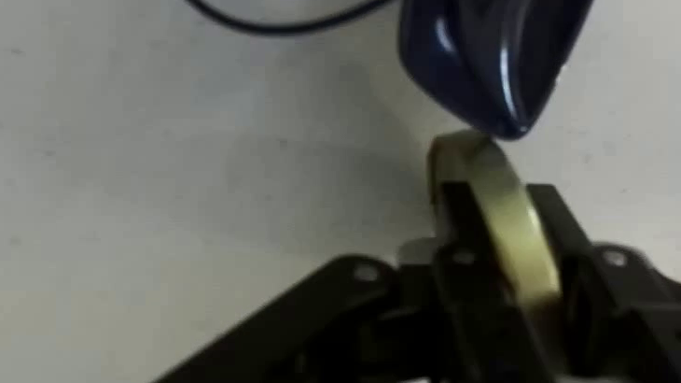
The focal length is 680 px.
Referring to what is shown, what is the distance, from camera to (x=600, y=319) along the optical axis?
0.397 feet

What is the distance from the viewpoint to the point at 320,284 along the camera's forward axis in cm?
11.7

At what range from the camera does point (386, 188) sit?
172 mm

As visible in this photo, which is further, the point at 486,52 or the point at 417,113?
the point at 417,113

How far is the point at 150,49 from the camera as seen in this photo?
0.139 m

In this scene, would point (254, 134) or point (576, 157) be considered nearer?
point (254, 134)

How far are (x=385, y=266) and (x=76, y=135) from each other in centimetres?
6.7

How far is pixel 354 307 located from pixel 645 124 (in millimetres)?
131

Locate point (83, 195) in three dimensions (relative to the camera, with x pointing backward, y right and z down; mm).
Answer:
(-145, -52, 1)

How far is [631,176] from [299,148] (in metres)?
0.108

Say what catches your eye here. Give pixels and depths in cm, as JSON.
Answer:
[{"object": "lid", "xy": [520, 234], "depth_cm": 13.3}]

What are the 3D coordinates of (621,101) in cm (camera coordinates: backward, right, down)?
(-19.2, 8.1, -2.6)

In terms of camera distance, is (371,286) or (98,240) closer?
(371,286)

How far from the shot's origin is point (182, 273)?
0.159 meters

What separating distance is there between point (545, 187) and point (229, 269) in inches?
3.09

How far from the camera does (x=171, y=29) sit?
139 millimetres

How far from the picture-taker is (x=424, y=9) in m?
0.121

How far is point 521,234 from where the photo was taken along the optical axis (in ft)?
0.437
